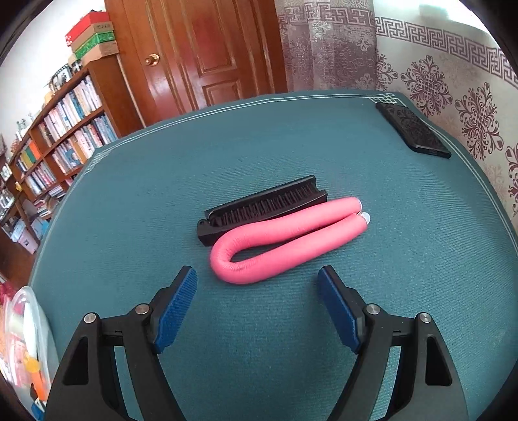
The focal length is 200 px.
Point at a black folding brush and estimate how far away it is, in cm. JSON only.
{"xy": [262, 207], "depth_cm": 14.6}
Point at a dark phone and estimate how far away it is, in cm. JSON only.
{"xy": [413, 129], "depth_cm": 19.9}
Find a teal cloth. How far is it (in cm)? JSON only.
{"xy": [259, 136], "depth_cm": 24.3}
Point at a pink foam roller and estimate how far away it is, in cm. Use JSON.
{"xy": [288, 236], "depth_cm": 12.8}
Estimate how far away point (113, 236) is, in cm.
17.8
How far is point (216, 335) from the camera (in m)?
0.107
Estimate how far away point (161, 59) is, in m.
0.677
